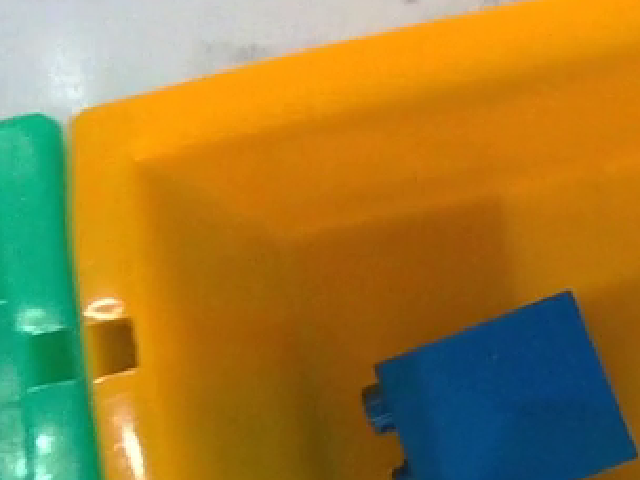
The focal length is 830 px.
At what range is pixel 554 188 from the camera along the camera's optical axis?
17.7cm

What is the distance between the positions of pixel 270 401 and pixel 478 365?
0.038 m

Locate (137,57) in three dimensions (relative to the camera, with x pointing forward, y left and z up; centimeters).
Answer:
(20.8, 4.4, 4.4)

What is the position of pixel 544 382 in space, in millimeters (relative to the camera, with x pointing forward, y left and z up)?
(136, -38, -24)

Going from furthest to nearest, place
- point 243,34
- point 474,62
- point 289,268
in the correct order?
point 243,34
point 289,268
point 474,62

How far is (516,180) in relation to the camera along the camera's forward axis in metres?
0.173

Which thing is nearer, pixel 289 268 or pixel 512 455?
pixel 512 455

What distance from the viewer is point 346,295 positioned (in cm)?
18.5

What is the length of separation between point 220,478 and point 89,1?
138 millimetres

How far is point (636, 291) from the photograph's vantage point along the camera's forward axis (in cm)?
17.0

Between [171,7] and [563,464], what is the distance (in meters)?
0.142

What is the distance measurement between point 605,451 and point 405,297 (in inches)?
2.42

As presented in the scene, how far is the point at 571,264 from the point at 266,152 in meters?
0.081

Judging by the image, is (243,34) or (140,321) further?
(243,34)

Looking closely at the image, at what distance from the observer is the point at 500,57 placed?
0.110 meters

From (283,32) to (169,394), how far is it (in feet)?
0.371

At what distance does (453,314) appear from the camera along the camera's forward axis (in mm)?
179

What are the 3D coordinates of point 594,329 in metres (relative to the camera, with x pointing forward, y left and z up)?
(0.171, -0.059, -0.019)

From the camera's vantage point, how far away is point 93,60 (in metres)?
0.211

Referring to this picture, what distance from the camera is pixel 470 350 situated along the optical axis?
0.141 m

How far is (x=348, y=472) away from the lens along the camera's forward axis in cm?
17.9

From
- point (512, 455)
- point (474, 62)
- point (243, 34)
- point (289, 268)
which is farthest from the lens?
point (243, 34)

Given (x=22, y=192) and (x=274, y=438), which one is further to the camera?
(x=274, y=438)
